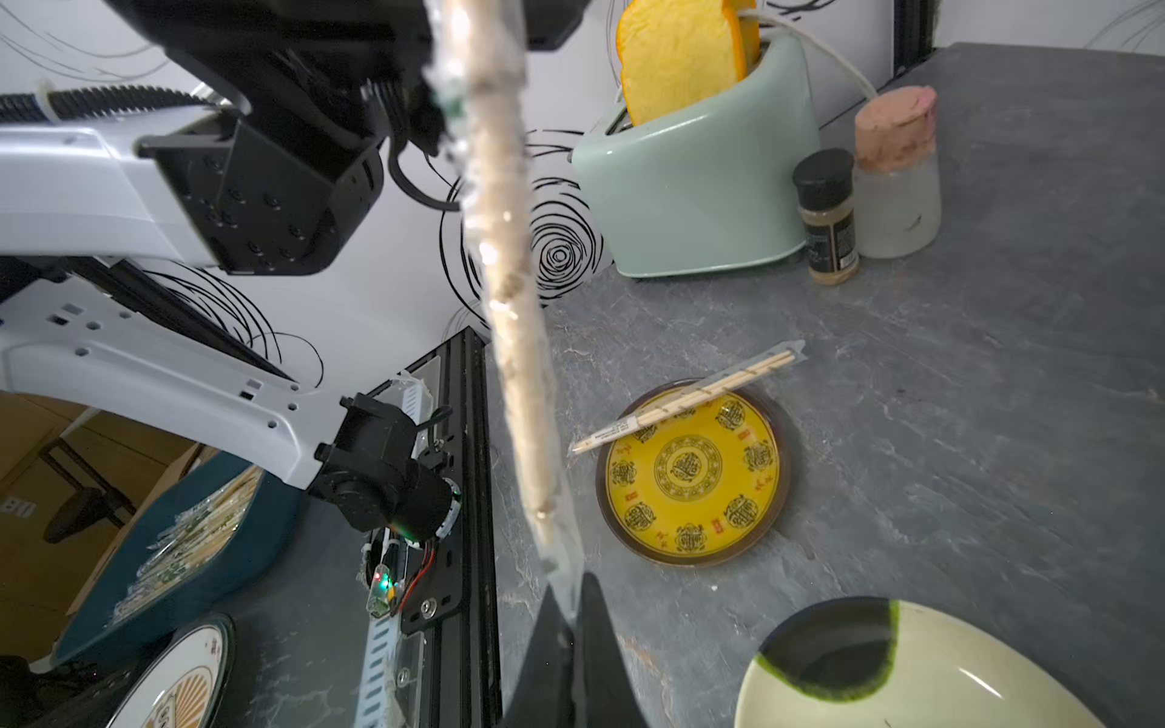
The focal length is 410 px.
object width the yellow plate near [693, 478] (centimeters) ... 14
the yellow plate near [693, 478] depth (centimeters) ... 32
